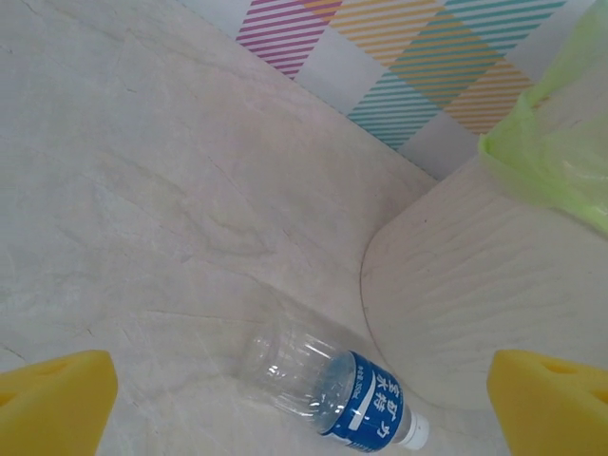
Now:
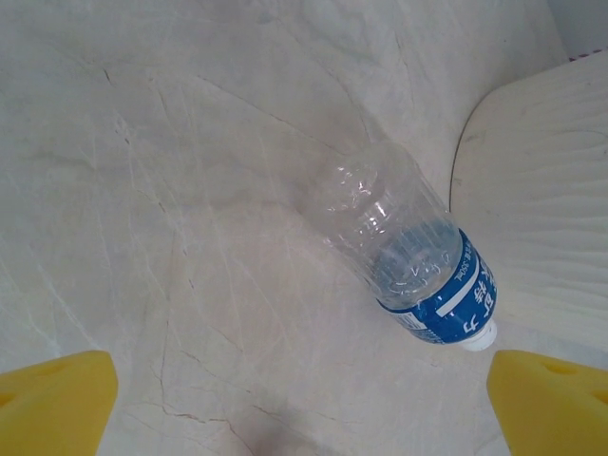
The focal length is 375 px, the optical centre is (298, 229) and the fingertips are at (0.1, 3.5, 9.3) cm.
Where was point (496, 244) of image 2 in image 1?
[403, 353]
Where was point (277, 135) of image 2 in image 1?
[209, 327]
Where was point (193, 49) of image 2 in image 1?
[141, 296]
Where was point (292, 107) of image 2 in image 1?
[215, 305]
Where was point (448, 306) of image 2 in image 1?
[357, 420]
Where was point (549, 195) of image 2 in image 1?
[414, 307]
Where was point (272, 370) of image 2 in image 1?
out of view
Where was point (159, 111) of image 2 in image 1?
[124, 341]
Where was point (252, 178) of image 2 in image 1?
[196, 363]
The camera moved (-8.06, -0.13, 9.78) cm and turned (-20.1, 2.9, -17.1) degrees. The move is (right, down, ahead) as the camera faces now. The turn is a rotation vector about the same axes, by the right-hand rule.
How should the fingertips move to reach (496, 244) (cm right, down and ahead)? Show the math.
In image 1: (403, 353)
Lens distortion: small
Corrected for the turn = (403, 353) rotated by (20.1, -2.9, 17.1) degrees = (358, 239)
Disparity in x = 358 - 496 = -138 px
Pixels from centre = 358 - 298 = 60 px
Depth = (focal length * move right - pixels from centre * move ahead) / disparity = (375 * (-8.06) - 60 * 9.78) / (-138) = (-3022.5 - 586.8) / (-138) = -3609.3 / (-138) = 26.2 cm
Right of the camera ≈ 14.0 cm
Down from the camera ≈ 1.1 cm
Offset = (right, down, depth) - fingertips = (14.0, 1.1, 26.2) - (0.1, 3.5, 9.3) = (13.9, -2.4, 16.9) cm
Would the fingertips close on that exact spot? no
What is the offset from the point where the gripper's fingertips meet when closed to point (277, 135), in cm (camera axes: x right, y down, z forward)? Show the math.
In image 1: (209, 327)
Lens distortion: small
Corrected for the turn = (209, 327) rotated by (20.1, -2.9, 17.1) degrees = (185, 162)
Disparity in x = 185 - 277 = -92 px
Pixels from centre = 185 - 298 = -113 px
Depth = (focal length * move right - pixels from centre * move ahead) / disparity = (375 * (-8.06) - (-113) * 9.78) / (-92) = (-3022.5 - (-1105.14)) / (-92) = -1917.36 / (-92) = 20.8 cm
Right of the camera = (x - centre x) * depth / focal length = (277 - 298) * 20.8 / 375 = -1.2 cm
Down from the camera = (y - centre y) * depth / focal length = (135 - 229) * 20.8 / 375 = -5.2 cm
Offset = (right, down, depth) - fingertips = (-1.2, -5.2, 20.8) - (0.1, 3.5, 9.3) = (-1.3, -8.7, 11.5) cm
Would the fingertips close on that exact spot? no
